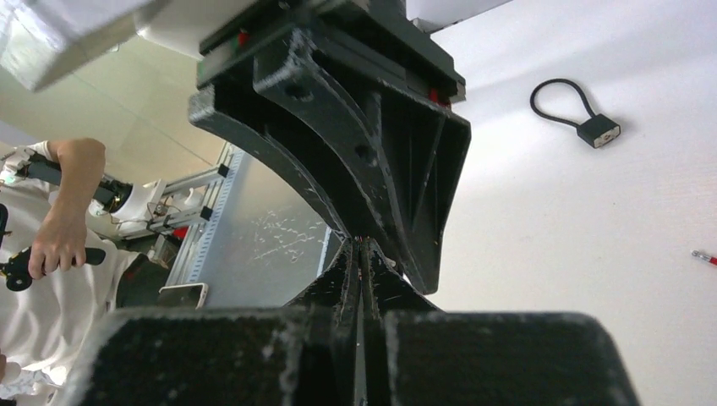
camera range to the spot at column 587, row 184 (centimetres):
42
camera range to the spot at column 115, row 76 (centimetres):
154
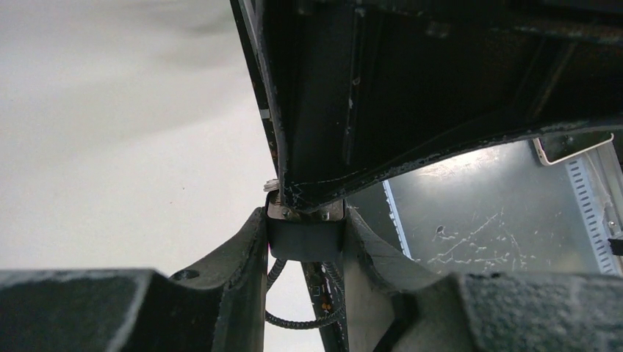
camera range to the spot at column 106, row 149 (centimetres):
37
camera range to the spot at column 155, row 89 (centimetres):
39
